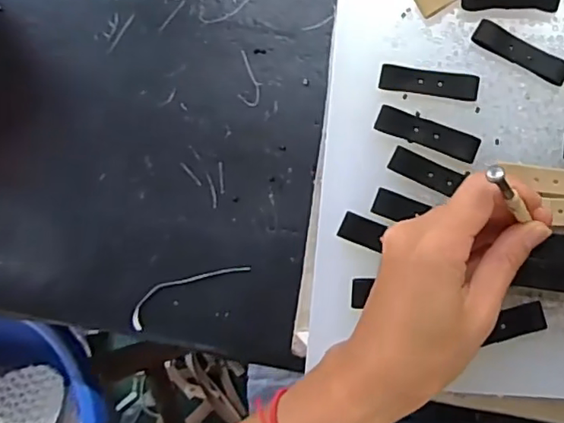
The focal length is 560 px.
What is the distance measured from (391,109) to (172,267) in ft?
0.59

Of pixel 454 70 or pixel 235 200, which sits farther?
pixel 235 200

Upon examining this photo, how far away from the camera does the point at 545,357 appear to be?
0.989ft

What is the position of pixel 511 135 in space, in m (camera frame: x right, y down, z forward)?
(0.136, -0.044, 0.311)

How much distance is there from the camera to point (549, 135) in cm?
30.6

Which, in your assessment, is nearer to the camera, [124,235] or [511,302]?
[511,302]

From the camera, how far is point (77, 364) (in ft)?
1.67

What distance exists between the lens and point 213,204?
1.345 ft

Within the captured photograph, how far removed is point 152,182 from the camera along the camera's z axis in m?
0.42

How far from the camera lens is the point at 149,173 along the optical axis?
0.42m

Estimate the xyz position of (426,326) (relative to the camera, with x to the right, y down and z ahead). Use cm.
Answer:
(6.5, 5.1, 25.1)

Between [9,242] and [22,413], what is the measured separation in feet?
0.77

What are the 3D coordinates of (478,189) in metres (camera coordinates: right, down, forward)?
(0.090, -0.010, 0.246)

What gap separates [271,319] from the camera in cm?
39.0

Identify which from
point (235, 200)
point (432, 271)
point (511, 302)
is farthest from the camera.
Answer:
point (235, 200)

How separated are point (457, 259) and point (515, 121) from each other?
0.11 meters

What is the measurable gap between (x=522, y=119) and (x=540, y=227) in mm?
79

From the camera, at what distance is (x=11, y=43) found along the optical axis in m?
0.47

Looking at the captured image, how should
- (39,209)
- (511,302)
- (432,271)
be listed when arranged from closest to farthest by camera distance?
1. (432,271)
2. (511,302)
3. (39,209)

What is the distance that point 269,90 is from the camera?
409 mm

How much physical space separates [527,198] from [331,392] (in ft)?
0.43

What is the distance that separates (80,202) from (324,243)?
0.19 meters
